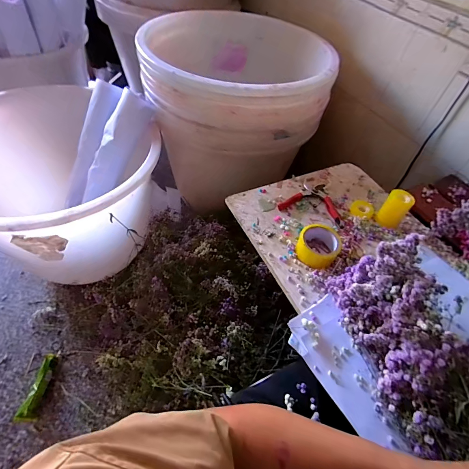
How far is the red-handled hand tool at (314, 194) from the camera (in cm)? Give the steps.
Edges: (278, 204), (341, 220)
Physical span across the view ≈ 18.5 cm
Span in pixels = √((341 − 278)² + (220 − 204)²) = 65 px
Focal length ≈ 290 px
Depth = focal length × physical span ÷ span in pixels = 290 × 18.5 ÷ 65 = 82.5 cm
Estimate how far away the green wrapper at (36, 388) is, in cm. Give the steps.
Edges: (55, 355), (20, 422)
Physical span across the view ≈ 25.2 cm
Span in pixels = √((55 − 20)² + (422 − 355)²) = 76 px
Depth = focal length × physical span ÷ span in pixels = 290 × 25.2 ÷ 76 = 96.2 cm
